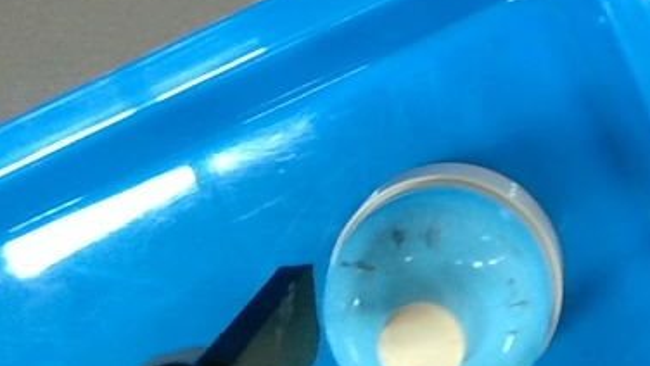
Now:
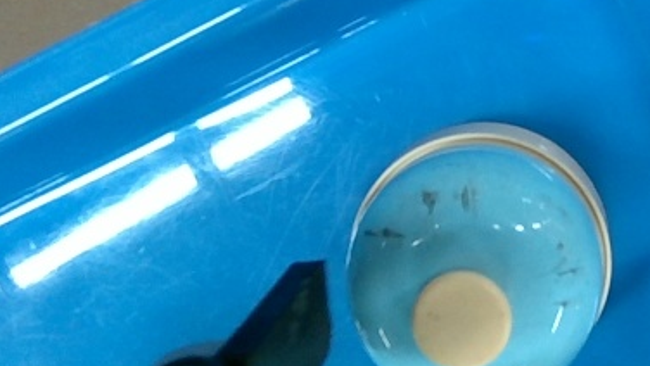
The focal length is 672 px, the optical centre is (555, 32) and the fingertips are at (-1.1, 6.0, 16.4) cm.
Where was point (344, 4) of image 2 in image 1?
[334, 56]
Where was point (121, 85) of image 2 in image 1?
[143, 119]
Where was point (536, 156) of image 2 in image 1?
[495, 197]
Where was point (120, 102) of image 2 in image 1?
[139, 135]
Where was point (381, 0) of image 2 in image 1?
[366, 52]
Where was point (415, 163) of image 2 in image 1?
[389, 201]
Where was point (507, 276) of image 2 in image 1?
[463, 307]
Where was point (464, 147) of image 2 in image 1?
[432, 188]
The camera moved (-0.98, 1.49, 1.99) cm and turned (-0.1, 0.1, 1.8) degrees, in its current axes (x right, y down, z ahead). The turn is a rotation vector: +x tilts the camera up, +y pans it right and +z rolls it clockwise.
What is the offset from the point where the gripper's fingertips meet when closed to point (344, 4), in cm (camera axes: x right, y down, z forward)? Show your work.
In image 1: (334, 56)
Lens distortion: small
With the camera's turn undone = (334, 56) rotated by (0.1, -0.1, -1.8) degrees = (334, 62)
Parallax in y = 62 - 4 = 58 px
Pixels from centre = 62 - 32 = 30 px
Depth = (focal length * move down - pixels from centre * move ahead) / parallax = (672 * 1.49 - 30 * 1.99) / 58 = (1001.28 - 59.7) / 58 = 941.58 / 58 = 16.2 cm
Right of the camera = (x - centre x) * depth / focal length = (344 - 555) * 16.2 / 672 = -5.1 cm
Down from the camera = (y - centre y) * depth / focal length = (4 - 32) * 16.2 / 672 = -0.7 cm
From the fingertips = (right, down, depth) - fingertips = (-5.1, -0.7, 16.2) - (-1.1, 6.0, 16.4) = (-4.0, -6.7, -0.2) cm
Is that point where the fingertips would close? no
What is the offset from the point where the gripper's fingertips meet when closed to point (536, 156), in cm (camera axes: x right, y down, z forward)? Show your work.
In image 1: (495, 197)
Lens distortion: small
With the camera's turn undone = (495, 197) rotated by (0.1, -0.1, -1.8) degrees = (499, 198)
Parallax in y = 198 - 156 = 42 px
Pixels from centre = 198 - 32 = 166 px
Depth = (focal length * move down - pixels from centre * move ahead) / parallax = (672 * 1.49 - 166 * 1.99) / 42 = (1001.28 - 330.34) / 42 = 670.94 / 42 = 16.0 cm
Right of the camera = (x - centre x) * depth / focal length = (536 - 555) * 16.0 / 672 = -0.5 cm
Down from the camera = (y - centre y) * depth / focal length = (156 - 32) * 16.0 / 672 = 3.0 cm
From the fingertips = (right, down, depth) - fingertips = (-0.5, 3.0, 16.0) - (-1.1, 6.0, 16.4) = (0.6, -3.0, -0.4) cm
Is that point where the fingertips would close? no
